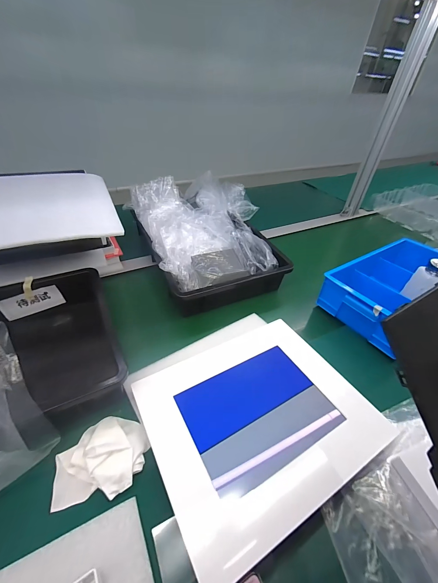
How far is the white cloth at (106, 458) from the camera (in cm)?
33.7
